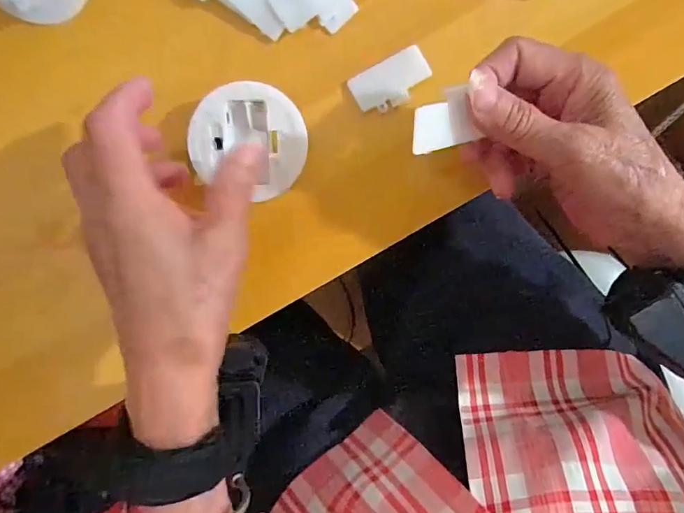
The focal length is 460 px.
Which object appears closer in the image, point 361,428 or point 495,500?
point 495,500

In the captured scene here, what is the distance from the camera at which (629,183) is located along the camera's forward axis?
0.648 feet

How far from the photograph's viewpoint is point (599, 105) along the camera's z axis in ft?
0.669

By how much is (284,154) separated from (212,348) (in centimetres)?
12.1

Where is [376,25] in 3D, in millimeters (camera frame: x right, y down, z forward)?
(21, -142, 282)

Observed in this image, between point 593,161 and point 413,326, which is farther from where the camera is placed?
point 413,326

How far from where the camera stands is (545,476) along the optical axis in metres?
0.233

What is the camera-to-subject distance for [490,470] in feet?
0.809

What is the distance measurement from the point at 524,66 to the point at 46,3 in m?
0.277

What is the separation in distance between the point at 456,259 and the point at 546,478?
15.1 cm

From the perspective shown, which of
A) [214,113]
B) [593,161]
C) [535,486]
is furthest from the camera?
[214,113]

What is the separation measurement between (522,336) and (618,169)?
14.7 centimetres

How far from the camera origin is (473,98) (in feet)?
0.670

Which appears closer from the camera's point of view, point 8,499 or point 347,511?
point 347,511

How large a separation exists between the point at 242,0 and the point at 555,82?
0.605 feet

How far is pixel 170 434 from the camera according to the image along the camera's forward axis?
0.667 feet

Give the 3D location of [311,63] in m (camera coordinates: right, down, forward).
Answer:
(-0.018, -0.118, 0.285)

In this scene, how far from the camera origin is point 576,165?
0.200 m

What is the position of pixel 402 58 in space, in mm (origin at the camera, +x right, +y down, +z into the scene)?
(37, -120, 277)

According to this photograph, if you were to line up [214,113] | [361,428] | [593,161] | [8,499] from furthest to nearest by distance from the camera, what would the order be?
[8,499], [361,428], [214,113], [593,161]

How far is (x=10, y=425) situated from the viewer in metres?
0.345

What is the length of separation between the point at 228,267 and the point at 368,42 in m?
0.168

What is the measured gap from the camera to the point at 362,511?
0.888ft
